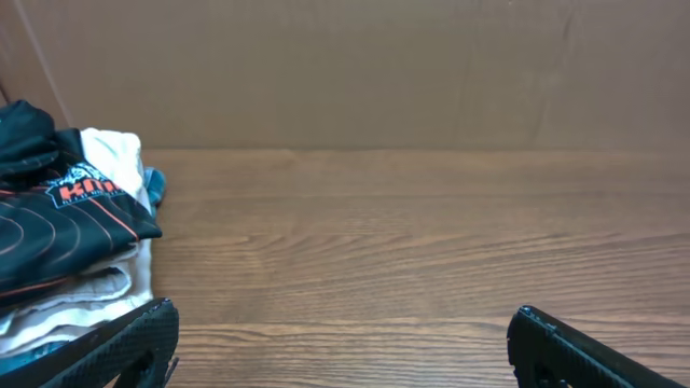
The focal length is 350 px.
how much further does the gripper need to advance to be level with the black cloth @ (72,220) 13.7 cm
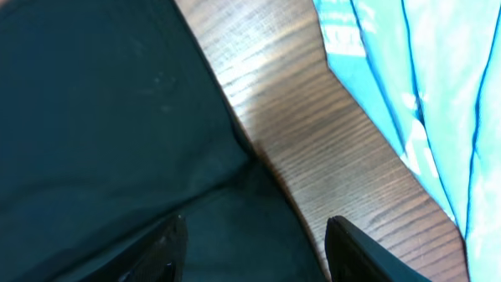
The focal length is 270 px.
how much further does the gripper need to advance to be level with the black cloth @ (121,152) 12.5 cm
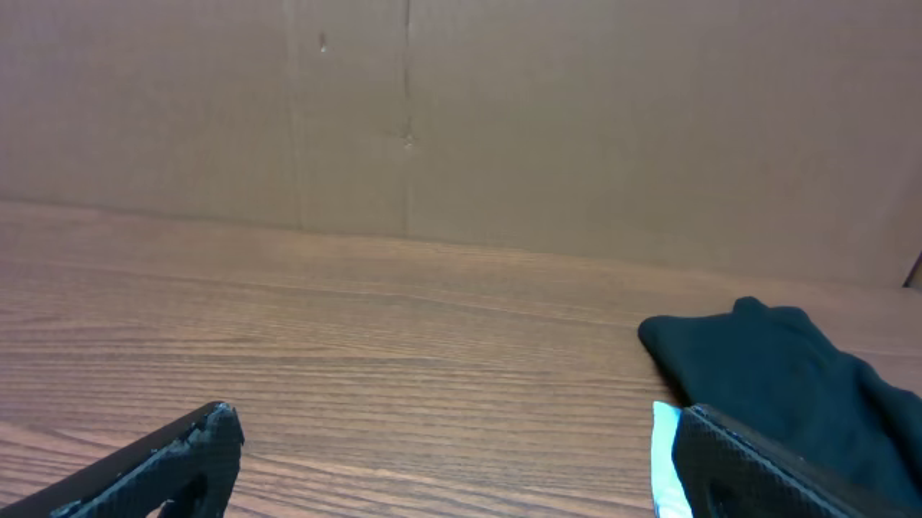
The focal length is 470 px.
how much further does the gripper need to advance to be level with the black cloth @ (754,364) 23.4 cm
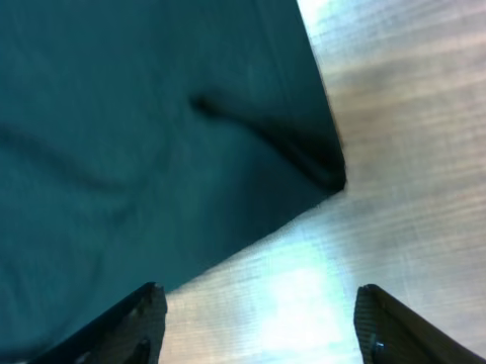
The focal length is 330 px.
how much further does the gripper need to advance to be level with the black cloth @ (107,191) 9.6 cm
